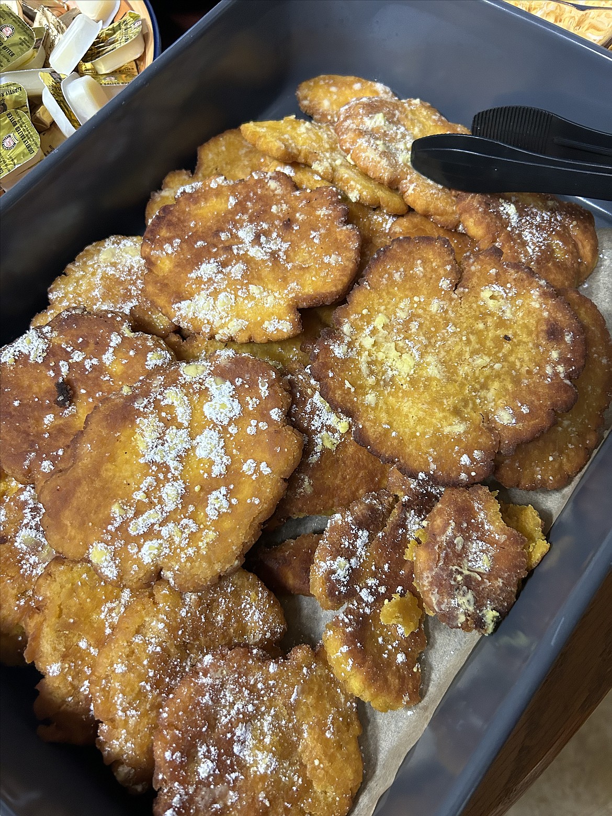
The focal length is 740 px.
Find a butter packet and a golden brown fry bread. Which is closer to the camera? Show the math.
Butter packet: pixel (58, 102), depth ≈ 41.3 cm
Golden brown fry bread: pixel (448, 360), depth ≈ 32.4 cm
Comparison: 32.4 < 41.3
Answer: golden brown fry bread
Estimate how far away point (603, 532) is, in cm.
29.2
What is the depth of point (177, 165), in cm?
40.2
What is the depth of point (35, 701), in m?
0.31
